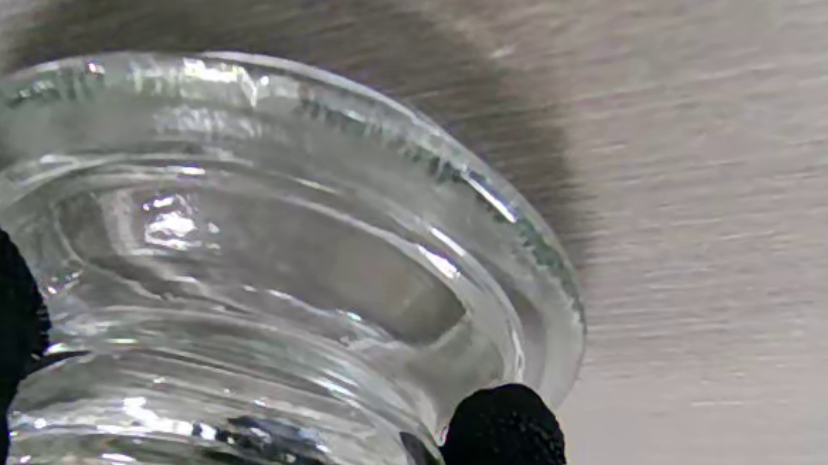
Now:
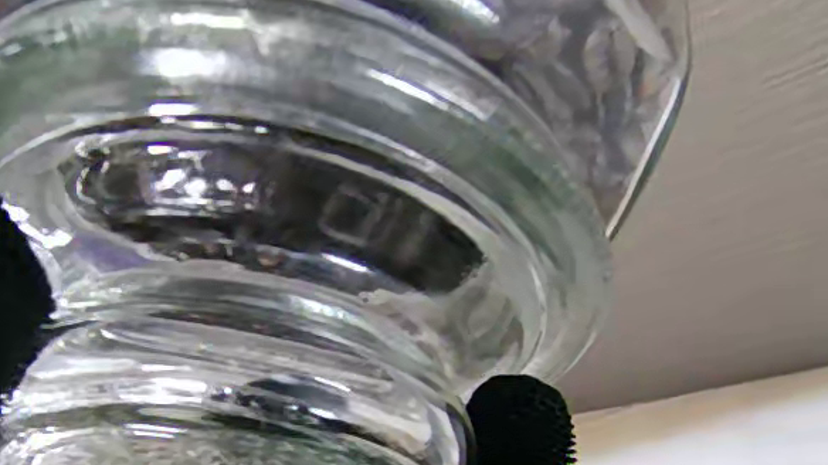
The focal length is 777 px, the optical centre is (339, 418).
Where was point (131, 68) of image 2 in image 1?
moved
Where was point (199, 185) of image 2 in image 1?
moved
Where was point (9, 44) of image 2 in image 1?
moved
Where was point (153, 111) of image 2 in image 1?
moved
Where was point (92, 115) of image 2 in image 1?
moved
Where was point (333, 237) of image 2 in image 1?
moved
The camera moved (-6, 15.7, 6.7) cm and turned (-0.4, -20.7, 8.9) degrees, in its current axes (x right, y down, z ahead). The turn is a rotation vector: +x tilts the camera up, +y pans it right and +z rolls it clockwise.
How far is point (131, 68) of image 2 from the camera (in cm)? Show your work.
In image 1: it moved, so can't triangulate
Depth ≈ 9.0 cm
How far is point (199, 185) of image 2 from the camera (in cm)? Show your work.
In image 1: it moved, so can't triangulate
Depth ≈ 9.8 cm
